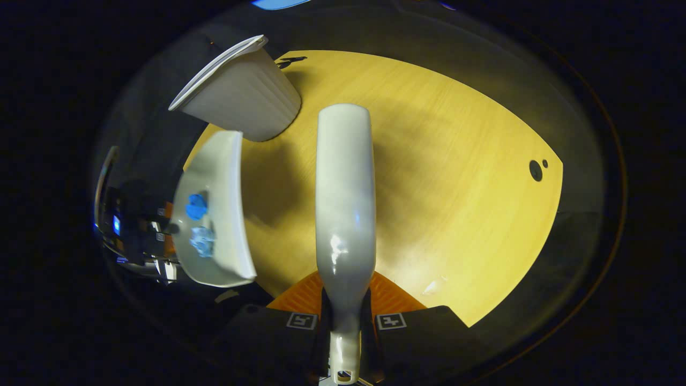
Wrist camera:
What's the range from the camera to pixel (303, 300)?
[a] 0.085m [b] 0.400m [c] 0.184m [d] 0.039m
a

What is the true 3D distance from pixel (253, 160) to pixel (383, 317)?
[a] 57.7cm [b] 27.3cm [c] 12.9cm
b

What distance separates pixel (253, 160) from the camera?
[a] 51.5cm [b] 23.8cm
b

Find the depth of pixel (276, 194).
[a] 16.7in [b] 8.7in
b

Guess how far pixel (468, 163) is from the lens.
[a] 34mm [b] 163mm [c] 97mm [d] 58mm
b

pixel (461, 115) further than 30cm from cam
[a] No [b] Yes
a

